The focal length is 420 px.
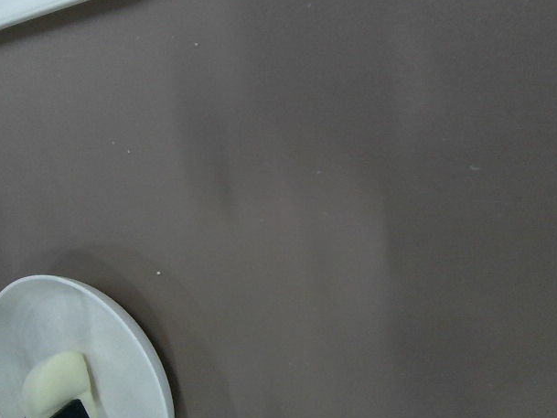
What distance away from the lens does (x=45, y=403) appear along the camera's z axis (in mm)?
323

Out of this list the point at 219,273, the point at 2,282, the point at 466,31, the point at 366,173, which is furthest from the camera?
the point at 2,282

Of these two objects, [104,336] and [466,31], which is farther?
[104,336]

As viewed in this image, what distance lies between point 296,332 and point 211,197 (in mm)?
103

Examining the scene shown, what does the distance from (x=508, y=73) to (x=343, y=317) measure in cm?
15.8

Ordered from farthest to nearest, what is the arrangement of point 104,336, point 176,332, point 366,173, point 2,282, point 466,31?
point 2,282 → point 104,336 → point 176,332 → point 366,173 → point 466,31

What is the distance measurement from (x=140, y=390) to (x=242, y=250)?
0.508 ft

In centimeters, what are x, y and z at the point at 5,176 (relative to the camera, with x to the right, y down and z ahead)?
(-22.8, -2.8, 35.1)

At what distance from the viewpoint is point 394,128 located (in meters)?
0.23

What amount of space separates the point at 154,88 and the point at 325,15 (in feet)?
0.40

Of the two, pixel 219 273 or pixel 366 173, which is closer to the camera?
pixel 366 173

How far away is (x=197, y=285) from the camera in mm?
295

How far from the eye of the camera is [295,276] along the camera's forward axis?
0.26 metres

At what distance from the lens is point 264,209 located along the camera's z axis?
0.26 m

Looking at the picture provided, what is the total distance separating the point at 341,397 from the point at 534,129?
188mm

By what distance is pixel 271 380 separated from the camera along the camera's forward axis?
28.5 cm

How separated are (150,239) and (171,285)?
0.121ft

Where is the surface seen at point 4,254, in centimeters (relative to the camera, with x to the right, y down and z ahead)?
(-24.2, 4.0, 37.0)

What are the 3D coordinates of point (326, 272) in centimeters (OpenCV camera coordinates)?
(2.9, 3.8, 25.5)

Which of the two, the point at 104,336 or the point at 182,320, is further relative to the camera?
the point at 104,336

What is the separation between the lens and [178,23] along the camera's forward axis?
0.26m

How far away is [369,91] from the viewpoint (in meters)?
0.23

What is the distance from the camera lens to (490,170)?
8.31 inches
